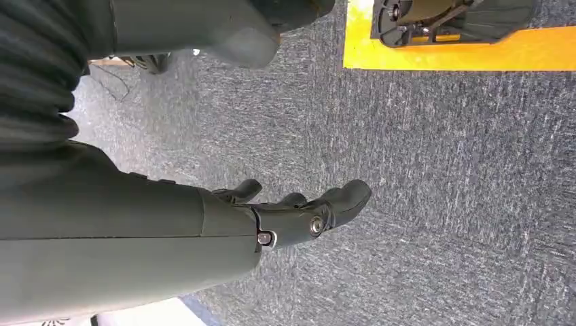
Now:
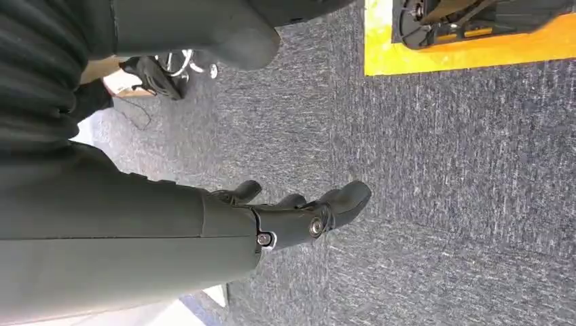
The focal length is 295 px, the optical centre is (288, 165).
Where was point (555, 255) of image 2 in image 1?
[493, 246]
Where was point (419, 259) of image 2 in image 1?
[379, 244]
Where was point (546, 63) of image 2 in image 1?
[503, 73]
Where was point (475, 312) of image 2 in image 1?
[424, 292]
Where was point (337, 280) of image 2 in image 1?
[304, 260]
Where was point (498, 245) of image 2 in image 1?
[448, 235]
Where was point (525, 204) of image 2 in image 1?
[473, 200]
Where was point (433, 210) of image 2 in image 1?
[395, 200]
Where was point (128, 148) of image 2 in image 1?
[104, 118]
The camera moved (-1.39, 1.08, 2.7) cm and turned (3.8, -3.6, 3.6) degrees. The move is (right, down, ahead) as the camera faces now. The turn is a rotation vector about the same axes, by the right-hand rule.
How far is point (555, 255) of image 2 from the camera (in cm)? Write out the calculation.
Same point in image 1: (493, 246)
Lens distortion: small
Corrected for the turn = (493, 246) rotated by (-3.8, 3.6, -3.6) degrees = (532, 257)
Shift in x = 532 - 555 = -23 px
Pixels from centre = 532 - 288 = 244 px
Depth = (focal length × move right - pixels from centre × move ahead) / shift = (295 × (-1.39) - 244 × 2.7) / (-23) = (-410.05 - 658.8) / (-23) = -1068.85 / (-23) = 46.5 cm
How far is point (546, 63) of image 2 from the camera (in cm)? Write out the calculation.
Same point in image 1: (503, 73)
Lens distortion: small
Corrected for the turn = (503, 73) rotated by (-3.8, 3.6, -3.6) degrees = (522, 76)
Shift in x = 522 - 546 = -24 px
Pixels from centre = 522 - 288 = 234 px
Depth = (focal length × move right - pixels from centre × move ahead) / shift = (295 × (-1.39) - 234 × 2.7) / (-24) = (-410.05 - 631.8) / (-24) = -1041.85 / (-24) = 43.4 cm
